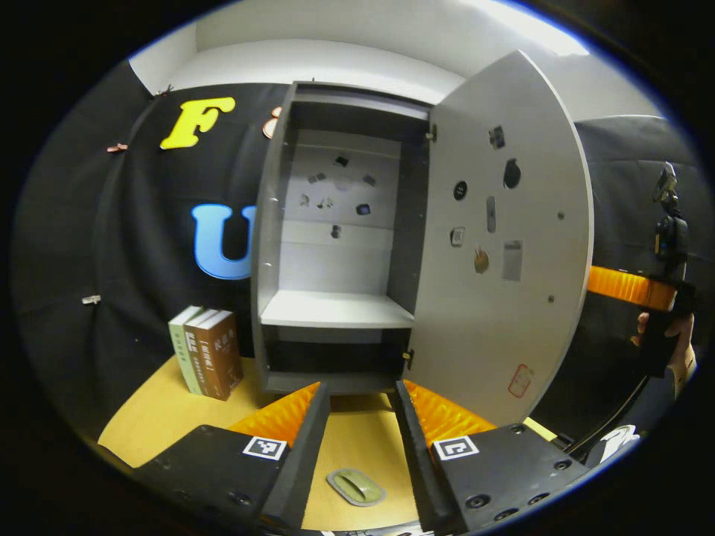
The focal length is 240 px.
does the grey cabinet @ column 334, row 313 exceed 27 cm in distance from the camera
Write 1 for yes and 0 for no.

1

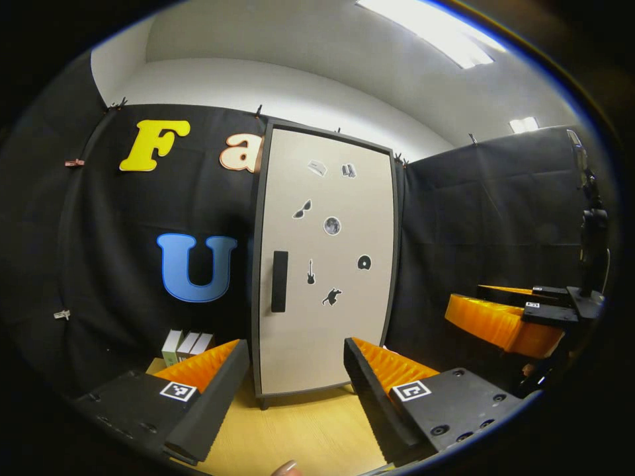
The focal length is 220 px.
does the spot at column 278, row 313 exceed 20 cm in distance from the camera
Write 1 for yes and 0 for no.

1

